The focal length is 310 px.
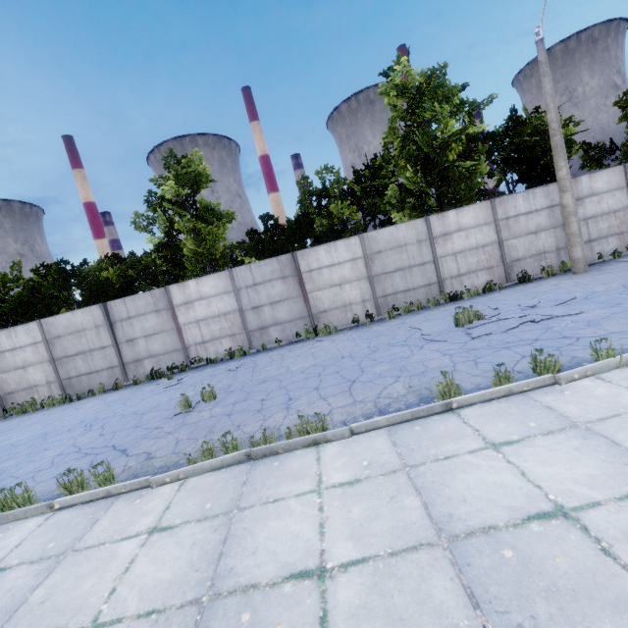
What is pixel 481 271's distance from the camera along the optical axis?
13.7m

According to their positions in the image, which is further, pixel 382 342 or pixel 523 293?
pixel 523 293

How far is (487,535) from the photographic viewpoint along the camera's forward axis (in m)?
2.49

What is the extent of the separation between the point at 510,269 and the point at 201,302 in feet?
44.6

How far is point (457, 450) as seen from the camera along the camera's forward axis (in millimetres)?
3602

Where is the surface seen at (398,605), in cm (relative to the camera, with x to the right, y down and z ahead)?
(58, 200, 215)

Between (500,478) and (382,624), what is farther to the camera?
(500,478)

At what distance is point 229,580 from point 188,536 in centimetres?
91

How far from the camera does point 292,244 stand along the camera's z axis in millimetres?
19500

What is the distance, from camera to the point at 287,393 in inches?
280

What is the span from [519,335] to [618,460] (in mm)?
4513

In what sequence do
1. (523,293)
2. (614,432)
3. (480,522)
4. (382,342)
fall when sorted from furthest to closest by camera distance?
1. (523,293)
2. (382,342)
3. (614,432)
4. (480,522)

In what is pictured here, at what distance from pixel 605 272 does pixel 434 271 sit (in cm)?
569

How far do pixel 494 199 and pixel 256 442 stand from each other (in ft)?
45.3

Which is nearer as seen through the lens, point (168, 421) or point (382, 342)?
point (168, 421)

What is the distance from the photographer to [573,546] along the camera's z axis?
2238 millimetres

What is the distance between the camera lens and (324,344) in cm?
1136

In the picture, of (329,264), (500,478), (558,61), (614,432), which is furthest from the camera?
(558,61)

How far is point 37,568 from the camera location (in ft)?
11.4

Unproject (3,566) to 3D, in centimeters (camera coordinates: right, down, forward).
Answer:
(-364, 296, 368)

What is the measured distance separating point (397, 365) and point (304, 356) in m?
3.94

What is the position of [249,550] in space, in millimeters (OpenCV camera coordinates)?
(-605, 2232, 2957)

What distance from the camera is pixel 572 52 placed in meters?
77.2
